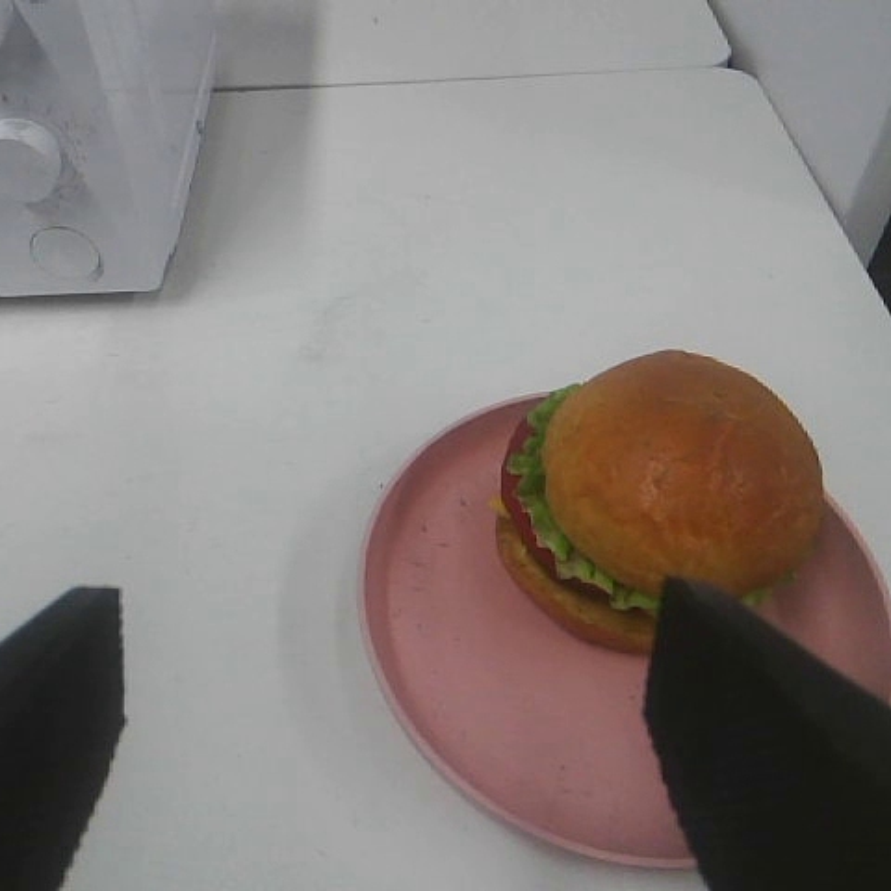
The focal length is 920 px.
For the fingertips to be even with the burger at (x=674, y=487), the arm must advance 188 mm.
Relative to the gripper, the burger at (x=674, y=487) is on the right.
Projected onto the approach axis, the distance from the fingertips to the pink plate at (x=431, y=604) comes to 239 mm.
